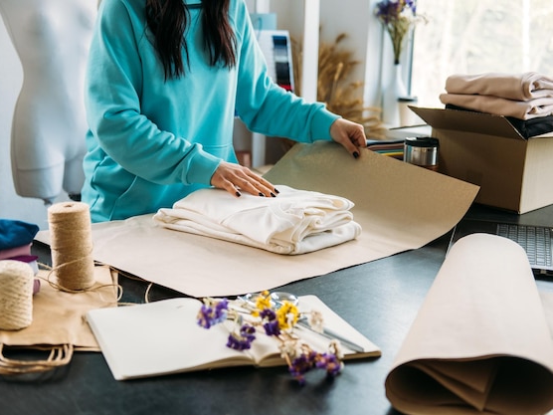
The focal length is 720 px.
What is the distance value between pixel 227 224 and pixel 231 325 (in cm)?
46

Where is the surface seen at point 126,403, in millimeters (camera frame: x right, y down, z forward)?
(-179, 234, 860)

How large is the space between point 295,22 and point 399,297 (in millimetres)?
1792

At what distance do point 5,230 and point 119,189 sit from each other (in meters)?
0.66

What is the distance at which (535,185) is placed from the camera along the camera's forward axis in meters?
1.84

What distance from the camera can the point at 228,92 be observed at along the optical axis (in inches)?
72.2

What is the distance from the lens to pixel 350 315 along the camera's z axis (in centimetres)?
114

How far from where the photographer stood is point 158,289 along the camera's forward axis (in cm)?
123

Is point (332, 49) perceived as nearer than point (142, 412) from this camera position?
No

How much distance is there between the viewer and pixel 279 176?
196cm

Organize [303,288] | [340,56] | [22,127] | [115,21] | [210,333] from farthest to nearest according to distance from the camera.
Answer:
[340,56] → [22,127] → [115,21] → [303,288] → [210,333]

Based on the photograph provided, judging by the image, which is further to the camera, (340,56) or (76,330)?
(340,56)

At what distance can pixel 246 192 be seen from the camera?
5.11 ft

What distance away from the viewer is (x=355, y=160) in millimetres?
1885

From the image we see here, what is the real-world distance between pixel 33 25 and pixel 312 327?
167 cm

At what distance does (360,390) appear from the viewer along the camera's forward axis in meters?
0.91

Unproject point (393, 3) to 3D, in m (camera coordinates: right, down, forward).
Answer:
(0.44, -0.77, 2.74)

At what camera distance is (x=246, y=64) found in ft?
6.38

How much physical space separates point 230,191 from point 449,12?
1.63 meters

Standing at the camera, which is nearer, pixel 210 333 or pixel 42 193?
pixel 210 333

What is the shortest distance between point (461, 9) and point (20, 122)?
1659mm

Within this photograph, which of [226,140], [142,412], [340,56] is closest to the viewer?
[142,412]

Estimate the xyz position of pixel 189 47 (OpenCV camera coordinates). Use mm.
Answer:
(-209, -384, 1724)
